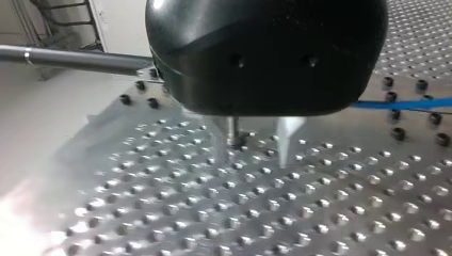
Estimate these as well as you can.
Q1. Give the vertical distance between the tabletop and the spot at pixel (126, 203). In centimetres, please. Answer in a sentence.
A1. Measured up from the tabletop, the spot at pixel (126, 203) is at 0.0 centimeters.

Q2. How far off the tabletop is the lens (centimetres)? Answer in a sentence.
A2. The lens's height over the tabletop is 15.5 centimeters.

